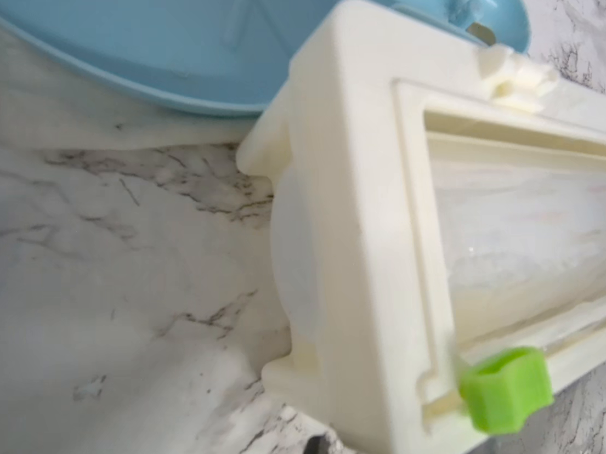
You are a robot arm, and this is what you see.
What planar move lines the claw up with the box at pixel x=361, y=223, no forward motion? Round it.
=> Right: 0 centimetres and up: 6 centimetres.
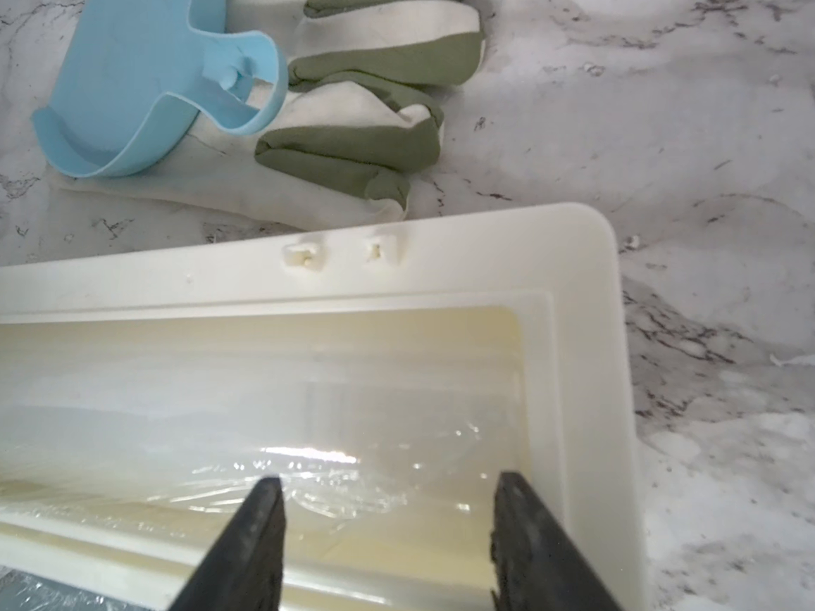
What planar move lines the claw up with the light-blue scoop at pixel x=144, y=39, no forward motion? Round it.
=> Left: 13 centimetres and up: 6 centimetres.
